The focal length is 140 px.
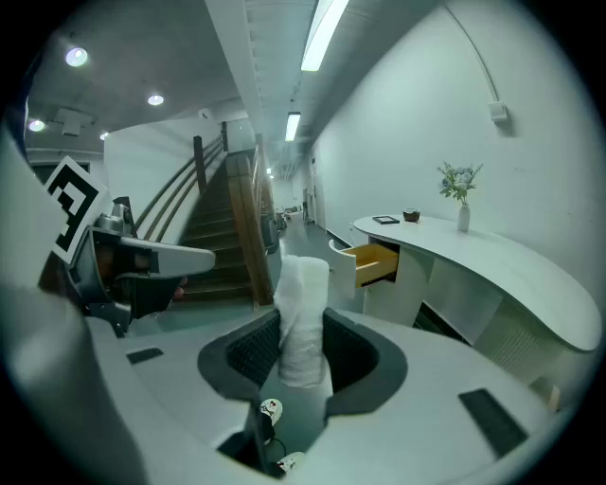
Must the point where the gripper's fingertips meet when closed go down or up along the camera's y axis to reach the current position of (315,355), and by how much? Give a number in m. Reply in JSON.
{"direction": "down", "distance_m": 0.032}

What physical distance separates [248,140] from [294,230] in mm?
3363

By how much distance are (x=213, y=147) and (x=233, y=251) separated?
3427 mm

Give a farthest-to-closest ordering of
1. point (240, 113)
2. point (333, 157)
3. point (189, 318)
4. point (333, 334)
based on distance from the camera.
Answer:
point (240, 113) → point (333, 157) → point (189, 318) → point (333, 334)

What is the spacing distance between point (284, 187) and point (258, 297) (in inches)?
162.67

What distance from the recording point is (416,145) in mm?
747

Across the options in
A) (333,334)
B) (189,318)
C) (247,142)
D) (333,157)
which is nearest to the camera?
(333,334)

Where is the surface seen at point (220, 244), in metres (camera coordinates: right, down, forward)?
(-1.185, 0.056, 1.875)

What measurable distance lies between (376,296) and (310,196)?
3.87 metres

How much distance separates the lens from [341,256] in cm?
60.8

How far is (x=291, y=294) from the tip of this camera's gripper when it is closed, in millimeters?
19

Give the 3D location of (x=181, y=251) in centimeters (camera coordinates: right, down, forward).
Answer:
(-12.2, 1.1, 11.7)

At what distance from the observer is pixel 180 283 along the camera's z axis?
139 millimetres

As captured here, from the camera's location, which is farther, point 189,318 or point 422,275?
point 189,318

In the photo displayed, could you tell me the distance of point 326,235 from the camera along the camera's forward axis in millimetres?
3148

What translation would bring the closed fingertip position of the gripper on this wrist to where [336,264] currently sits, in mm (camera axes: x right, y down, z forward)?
(163, 58, 546)

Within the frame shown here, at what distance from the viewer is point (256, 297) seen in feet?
4.03

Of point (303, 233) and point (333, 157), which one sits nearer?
point (333, 157)

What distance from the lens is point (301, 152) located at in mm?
4031

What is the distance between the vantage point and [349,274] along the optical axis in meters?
0.60

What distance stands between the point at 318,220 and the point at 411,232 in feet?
11.03

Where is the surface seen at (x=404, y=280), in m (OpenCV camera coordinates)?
(0.514, 0.202, 0.622)

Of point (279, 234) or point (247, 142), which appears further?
point (247, 142)

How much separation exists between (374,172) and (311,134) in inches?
105.35

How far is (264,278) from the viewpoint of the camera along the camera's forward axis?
118.6cm

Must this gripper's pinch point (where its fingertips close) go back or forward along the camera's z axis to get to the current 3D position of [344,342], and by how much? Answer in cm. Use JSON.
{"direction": "back", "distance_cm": 3.1}

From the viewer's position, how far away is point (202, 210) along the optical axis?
238.5cm
